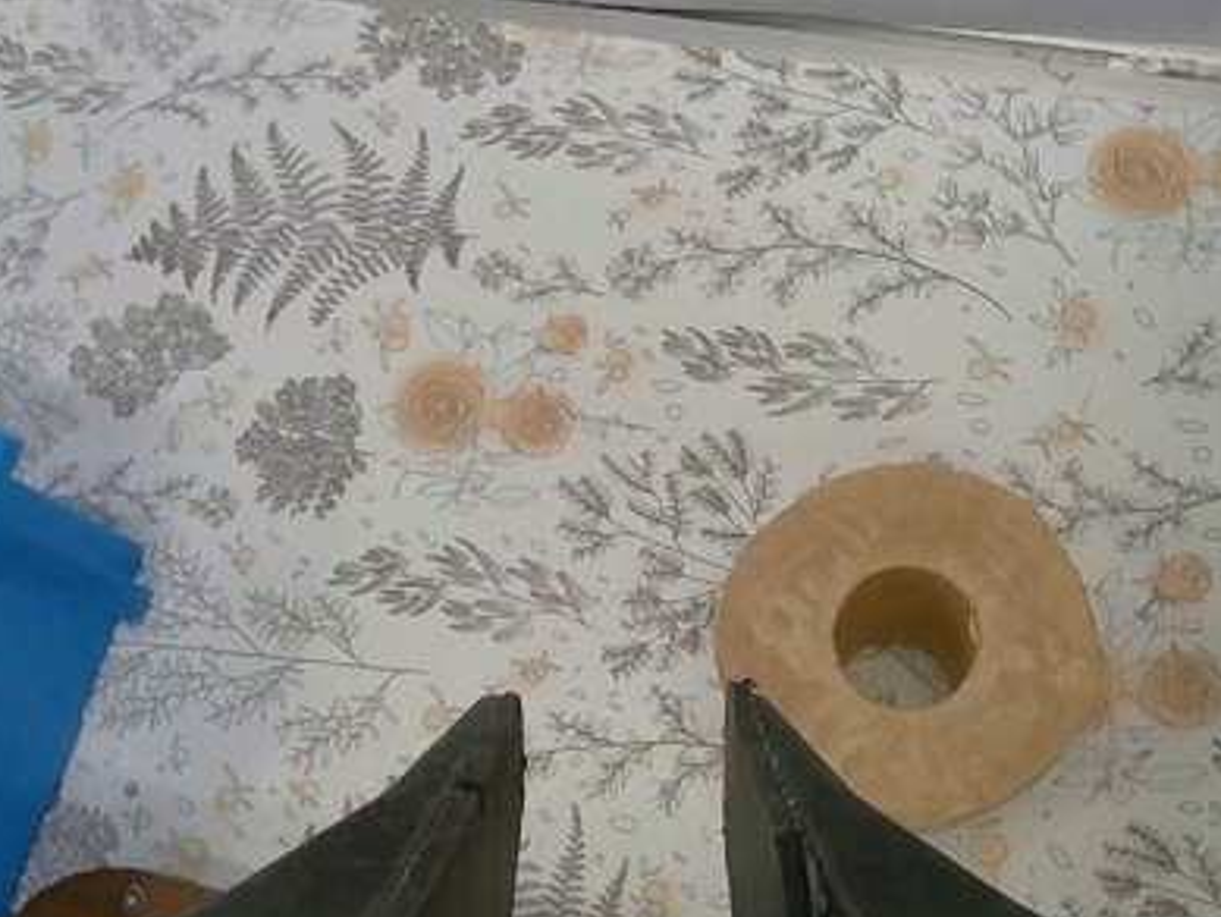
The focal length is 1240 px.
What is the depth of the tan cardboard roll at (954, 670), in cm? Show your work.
Actual size ≈ 9.9 cm
Edges: (793, 509), (1048, 764)
Apparent size = sqrt((1048 - 793)^2 + (764 - 509)^2) = 361 px
Distance from the camera = focal length * actual size / apparent size = 1240 * 9.9 / 361 = 34.0 cm
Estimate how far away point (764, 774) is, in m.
0.115
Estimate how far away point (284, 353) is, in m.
0.523
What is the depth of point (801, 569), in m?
0.353
